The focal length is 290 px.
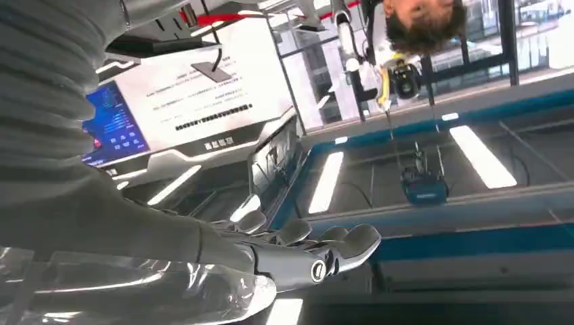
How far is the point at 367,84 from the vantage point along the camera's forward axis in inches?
215.61

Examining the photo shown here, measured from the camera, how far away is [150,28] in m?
1.04

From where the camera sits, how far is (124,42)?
1.04 metres

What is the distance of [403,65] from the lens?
6.066 ft

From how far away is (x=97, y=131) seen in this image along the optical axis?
6528mm

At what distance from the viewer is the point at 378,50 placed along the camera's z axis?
179.2 cm

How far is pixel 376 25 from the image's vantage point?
171.9cm

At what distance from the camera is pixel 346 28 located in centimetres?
184.9
